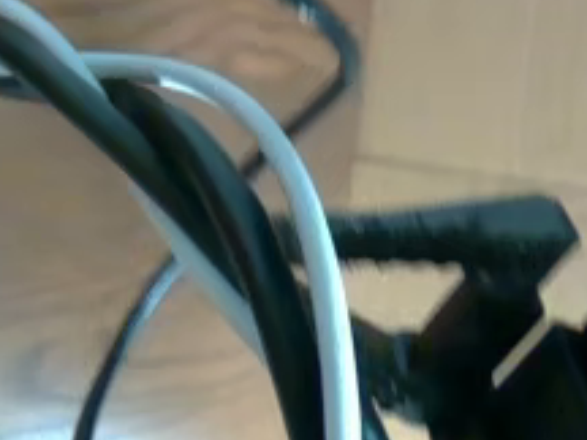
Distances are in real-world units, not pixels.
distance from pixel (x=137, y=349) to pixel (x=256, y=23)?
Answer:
10.7 in
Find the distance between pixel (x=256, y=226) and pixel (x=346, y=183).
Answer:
32.9 in
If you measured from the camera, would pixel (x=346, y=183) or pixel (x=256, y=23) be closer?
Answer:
pixel (x=256, y=23)
